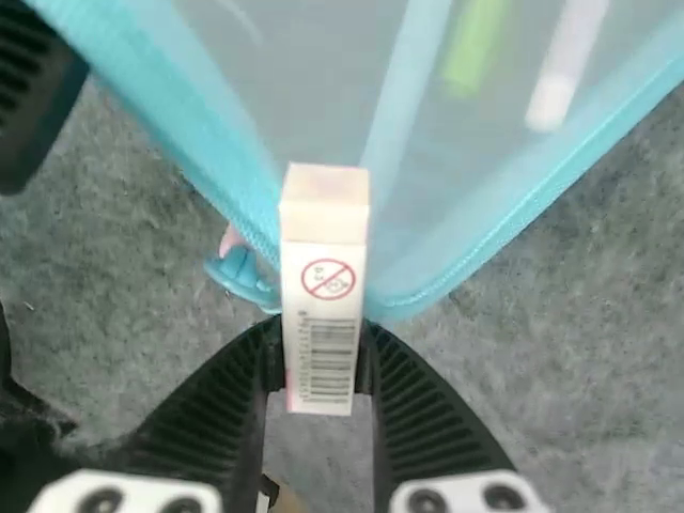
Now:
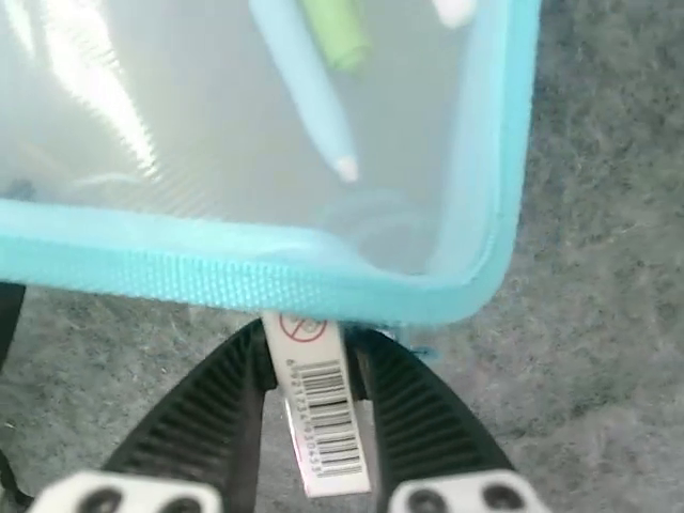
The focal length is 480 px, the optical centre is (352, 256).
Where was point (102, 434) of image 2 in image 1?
[132, 341]
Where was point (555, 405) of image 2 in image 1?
[590, 425]
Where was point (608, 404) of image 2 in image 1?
[635, 435]
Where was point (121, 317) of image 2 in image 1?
[205, 226]
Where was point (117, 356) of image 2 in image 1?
[184, 265]
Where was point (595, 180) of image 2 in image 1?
out of view
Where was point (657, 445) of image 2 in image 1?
[658, 480]
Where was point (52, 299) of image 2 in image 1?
[136, 185]
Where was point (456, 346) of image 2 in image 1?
[528, 349]
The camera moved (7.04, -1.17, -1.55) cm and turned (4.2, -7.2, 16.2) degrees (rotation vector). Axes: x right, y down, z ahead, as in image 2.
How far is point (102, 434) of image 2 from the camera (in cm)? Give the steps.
Same point in image 1: (132, 341)
Lens distortion: small
Without the rotation = (132, 341) rotated by (-4.2, 7.2, -16.2) degrees = (233, 421)
Shift in x = 233 - 102 = 131 px
Pixels from centre = 233 - 352 = -119 px
Depth = (focal length * move right - pixels from centre * move ahead) / shift = (480 * 7.04 - (-119) * (-1.55)) / 131 = (3379.2 - 184.45) / 131 = 3194.75 / 131 = 24.4 cm
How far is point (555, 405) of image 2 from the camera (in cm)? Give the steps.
Same point in image 1: (590, 425)
Lens distortion: small
Without the rotation = (590, 425) rotated by (-4.2, 7.2, -16.2) degrees = (726, 390)
Shift in x = 726 - 555 = 171 px
Pixels from centre = 726 - 352 = 374 px
Depth = (focal length * move right - pixels from centre * move ahead) / shift = (480 * 7.04 - 374 * (-1.55)) / 171 = (3379.2 - (-579.7)) / 171 = 3958.9 / 171 = 23.2 cm
